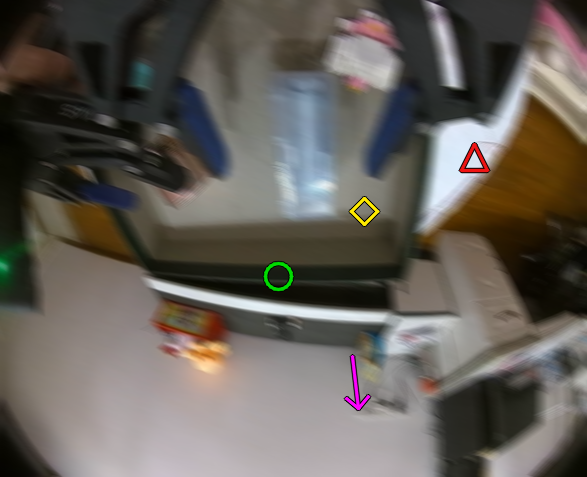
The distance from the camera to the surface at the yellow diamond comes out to 20 cm.
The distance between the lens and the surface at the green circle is 20 cm.
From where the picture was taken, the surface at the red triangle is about 15 cm away.
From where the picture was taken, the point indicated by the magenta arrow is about 81 cm away.
